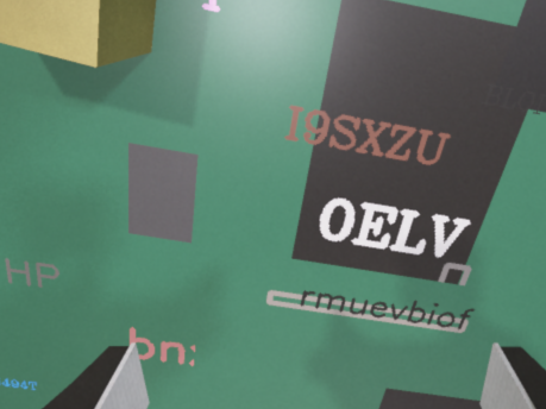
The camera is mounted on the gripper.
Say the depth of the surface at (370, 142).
Estimated at 0.23 metres.
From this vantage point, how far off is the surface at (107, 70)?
The camera is 0.23 metres from the surface at (107, 70).
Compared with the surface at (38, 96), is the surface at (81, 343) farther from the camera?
Yes.
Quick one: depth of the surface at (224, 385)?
Somewhere near 0.30 metres.
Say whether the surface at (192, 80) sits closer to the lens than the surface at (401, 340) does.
Yes.
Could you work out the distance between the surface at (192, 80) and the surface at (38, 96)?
They're about 0.08 metres apart.
